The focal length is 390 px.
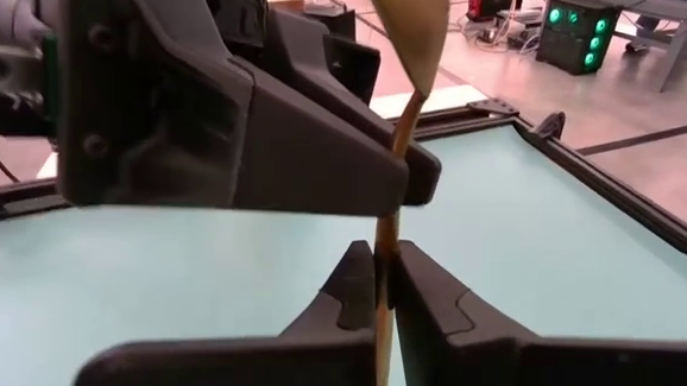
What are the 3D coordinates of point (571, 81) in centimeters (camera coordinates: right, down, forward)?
(170.9, -83.8, 289.4)

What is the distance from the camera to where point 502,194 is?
1.534ft

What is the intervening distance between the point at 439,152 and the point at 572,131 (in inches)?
84.68

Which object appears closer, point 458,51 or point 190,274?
point 190,274

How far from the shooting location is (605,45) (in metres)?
2.990

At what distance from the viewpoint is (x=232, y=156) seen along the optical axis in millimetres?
94

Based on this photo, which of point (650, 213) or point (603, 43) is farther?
point (603, 43)

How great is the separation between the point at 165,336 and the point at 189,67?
1.034 feet

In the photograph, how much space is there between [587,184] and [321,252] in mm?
336

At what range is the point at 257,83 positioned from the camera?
0.087 meters

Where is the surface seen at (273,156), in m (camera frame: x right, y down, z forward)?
(-0.017, -0.009, 0.095)

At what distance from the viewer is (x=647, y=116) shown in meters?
2.370

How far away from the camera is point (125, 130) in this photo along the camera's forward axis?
0.302 feet

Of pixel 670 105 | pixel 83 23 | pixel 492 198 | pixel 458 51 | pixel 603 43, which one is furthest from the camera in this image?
pixel 458 51

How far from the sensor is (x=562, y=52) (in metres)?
3.126

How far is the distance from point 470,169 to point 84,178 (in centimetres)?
48.2

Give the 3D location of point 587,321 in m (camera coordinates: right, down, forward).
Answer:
(0.206, 0.108, 0.322)

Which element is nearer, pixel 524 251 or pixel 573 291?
pixel 573 291

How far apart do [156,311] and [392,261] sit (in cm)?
33.8

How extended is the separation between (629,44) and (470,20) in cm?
151.9

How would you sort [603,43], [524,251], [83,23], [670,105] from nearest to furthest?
1. [83,23]
2. [524,251]
3. [670,105]
4. [603,43]

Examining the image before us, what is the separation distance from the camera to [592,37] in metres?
2.913

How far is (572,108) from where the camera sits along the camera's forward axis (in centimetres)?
252.8
